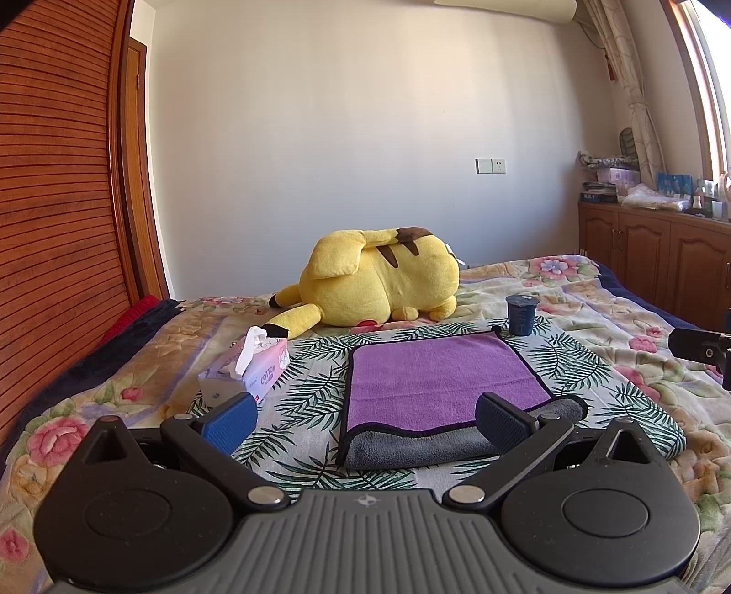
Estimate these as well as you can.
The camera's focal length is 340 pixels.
From where the picture was taken, the tissue box at [256, 370] is about 46.3 cm away.
Point [165, 360] lies at roughly 60.9 cm from the camera.
The dark cup at [520, 315] is at a depth of 59.1 cm.
In terms of distance to the camera, between the palm-leaf cloth at [311, 402] and point [318, 255] the larger belongs to point [318, 255].
Along the camera's viewing axis, point [255, 61] is 138.6 cm out.
Looking at point [556, 453] and point [377, 358], what sits nearer the lens is point [556, 453].
The Euclidean distance from the tissue box at [256, 370] to the dark cup at [520, 315] measures 46.7 cm.
